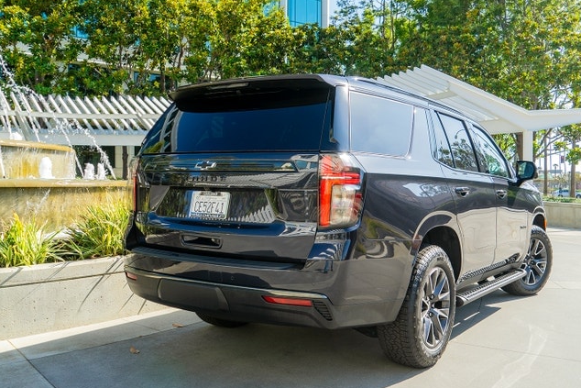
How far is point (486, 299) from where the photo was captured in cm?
601

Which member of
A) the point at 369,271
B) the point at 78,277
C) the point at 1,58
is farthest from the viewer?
the point at 1,58

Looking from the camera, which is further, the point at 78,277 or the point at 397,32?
the point at 397,32

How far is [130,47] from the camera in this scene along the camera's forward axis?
2388 cm

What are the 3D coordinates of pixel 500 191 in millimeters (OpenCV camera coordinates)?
(1994, -26, 4884)

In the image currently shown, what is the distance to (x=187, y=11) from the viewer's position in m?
22.4

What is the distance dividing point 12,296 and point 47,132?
631 inches

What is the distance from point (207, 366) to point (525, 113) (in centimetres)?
1349

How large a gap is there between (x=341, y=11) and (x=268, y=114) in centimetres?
2543

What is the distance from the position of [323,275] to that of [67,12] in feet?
72.6

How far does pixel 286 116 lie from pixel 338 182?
621 mm

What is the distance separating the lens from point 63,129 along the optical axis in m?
19.0

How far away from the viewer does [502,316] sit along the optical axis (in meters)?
5.18

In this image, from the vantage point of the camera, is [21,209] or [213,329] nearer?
[213,329]

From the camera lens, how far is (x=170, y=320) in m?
4.95

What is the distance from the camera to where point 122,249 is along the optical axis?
16.6 feet

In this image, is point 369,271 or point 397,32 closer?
point 369,271

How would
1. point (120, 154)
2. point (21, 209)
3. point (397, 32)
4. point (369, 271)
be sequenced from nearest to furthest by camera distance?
point (369, 271) < point (21, 209) < point (397, 32) < point (120, 154)

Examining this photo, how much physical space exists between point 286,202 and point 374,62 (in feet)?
73.6

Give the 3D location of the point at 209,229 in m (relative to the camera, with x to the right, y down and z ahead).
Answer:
(-0.50, 0.22, 3.18)

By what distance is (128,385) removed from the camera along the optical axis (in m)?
3.41

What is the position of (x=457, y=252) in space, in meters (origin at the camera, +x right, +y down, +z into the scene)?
(1.34, 0.47, 4.13)

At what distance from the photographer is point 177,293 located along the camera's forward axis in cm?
323
